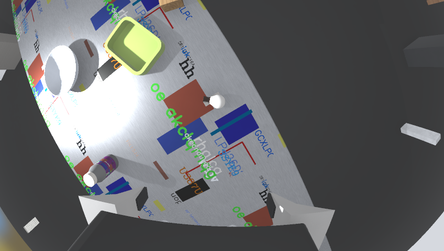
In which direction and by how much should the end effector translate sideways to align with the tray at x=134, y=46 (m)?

Roughly 0.184 m left for the tray.

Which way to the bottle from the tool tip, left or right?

From what I can see, left.

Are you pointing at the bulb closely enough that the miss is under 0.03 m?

no

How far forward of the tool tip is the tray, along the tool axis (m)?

0.281 m forward.

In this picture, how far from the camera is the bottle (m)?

The camera is 0.361 m from the bottle.

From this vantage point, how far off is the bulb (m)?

The camera is 0.381 m from the bulb.

